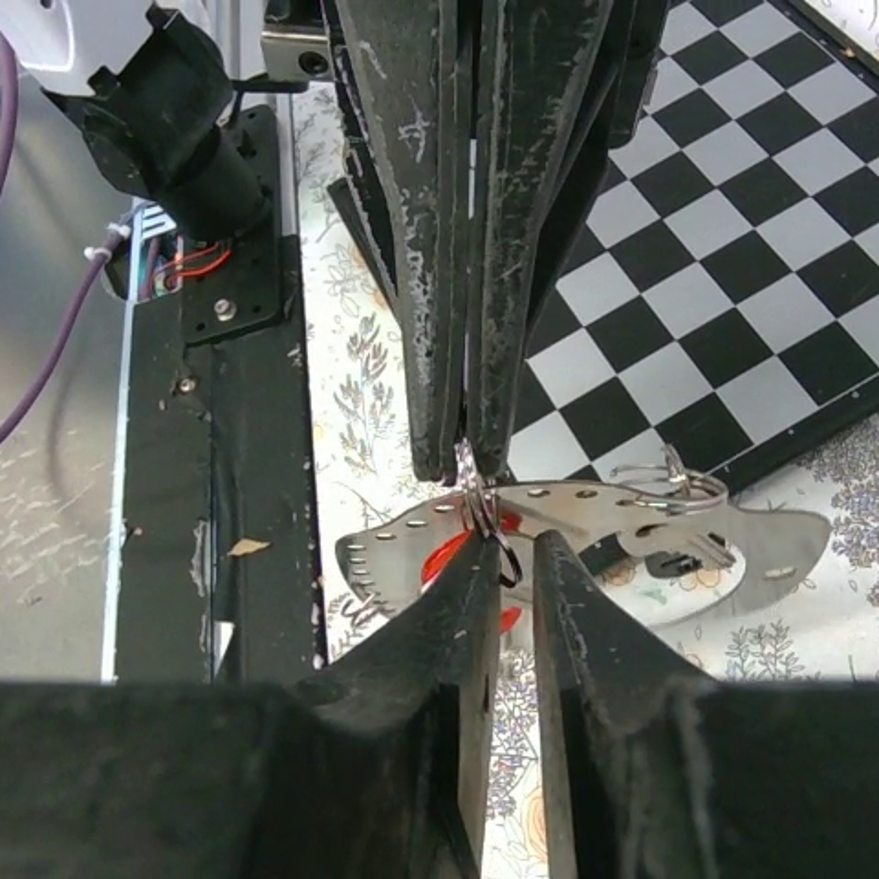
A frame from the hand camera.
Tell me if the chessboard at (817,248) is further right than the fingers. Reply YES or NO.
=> YES.
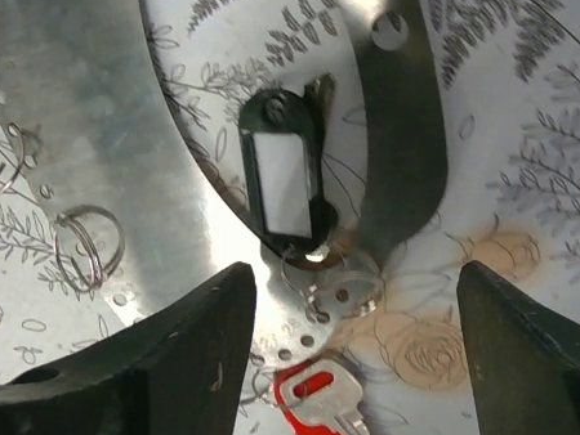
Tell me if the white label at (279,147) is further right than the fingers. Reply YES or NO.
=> NO.
